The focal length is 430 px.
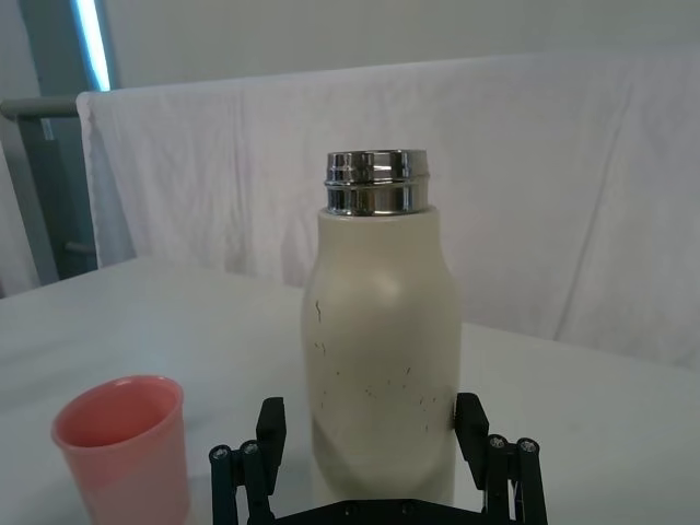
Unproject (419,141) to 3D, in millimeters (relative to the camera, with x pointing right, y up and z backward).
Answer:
(84, 164, -550)

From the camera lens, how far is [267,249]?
741 mm

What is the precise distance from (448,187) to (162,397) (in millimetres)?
407

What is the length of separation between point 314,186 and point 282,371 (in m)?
0.320

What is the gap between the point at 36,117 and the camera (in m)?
1.079

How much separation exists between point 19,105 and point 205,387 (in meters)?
1.095

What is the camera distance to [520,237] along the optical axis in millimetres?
514

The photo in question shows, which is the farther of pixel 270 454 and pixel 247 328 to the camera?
pixel 247 328

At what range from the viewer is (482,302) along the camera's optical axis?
55.7 cm

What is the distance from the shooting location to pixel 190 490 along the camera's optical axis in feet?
0.959

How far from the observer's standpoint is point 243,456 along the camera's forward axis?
0.479ft

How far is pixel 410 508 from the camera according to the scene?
0.416 feet

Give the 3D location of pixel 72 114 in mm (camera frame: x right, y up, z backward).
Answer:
(-662, 366, -1005)

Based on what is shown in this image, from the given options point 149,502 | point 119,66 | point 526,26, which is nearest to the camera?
point 149,502

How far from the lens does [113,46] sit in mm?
1168

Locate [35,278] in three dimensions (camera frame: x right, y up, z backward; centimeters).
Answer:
(-90.9, -2.6, -121.8)

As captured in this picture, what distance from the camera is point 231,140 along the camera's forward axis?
720 millimetres

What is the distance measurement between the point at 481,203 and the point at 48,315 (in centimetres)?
58.9

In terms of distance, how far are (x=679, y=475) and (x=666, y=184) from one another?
281mm

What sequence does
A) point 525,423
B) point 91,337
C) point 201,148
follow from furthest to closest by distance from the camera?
1. point 201,148
2. point 91,337
3. point 525,423

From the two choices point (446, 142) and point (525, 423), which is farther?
point (446, 142)

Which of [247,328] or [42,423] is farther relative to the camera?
[247,328]

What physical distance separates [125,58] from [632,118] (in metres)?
1.231
